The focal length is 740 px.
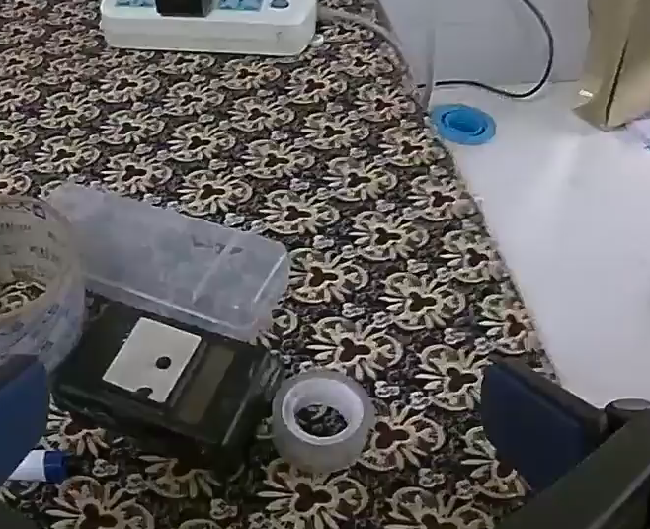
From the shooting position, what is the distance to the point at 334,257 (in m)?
0.409

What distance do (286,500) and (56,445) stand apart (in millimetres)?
106

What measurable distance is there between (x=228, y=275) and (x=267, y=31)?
9.88 inches

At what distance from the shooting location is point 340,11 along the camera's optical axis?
1.927 feet

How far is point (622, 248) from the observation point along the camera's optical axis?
2.028 ft

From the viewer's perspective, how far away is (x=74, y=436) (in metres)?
0.317

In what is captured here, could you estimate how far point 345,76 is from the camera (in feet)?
1.747

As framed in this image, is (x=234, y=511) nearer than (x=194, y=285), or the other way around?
(x=234, y=511)

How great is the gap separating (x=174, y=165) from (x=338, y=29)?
20.4 centimetres

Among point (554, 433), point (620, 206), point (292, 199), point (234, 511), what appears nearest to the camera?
point (554, 433)

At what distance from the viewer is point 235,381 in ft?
1.066

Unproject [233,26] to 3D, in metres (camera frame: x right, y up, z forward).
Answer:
(-0.068, 0.177, 0.527)

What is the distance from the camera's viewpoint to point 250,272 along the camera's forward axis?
353 millimetres

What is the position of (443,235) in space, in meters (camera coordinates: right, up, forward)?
(0.069, 0.016, 0.424)

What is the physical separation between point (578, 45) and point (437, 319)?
581 millimetres

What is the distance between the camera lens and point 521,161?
69.7cm

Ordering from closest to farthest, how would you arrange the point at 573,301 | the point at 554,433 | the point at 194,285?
1. the point at 554,433
2. the point at 194,285
3. the point at 573,301

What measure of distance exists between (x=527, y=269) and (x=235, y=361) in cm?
33.9

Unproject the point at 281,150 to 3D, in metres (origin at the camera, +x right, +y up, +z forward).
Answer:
(-0.028, 0.073, 0.472)

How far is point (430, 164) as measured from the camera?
0.472m

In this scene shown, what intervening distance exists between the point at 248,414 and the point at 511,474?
0.400 ft

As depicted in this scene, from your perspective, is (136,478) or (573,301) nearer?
(136,478)

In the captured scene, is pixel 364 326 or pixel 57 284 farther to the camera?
pixel 364 326
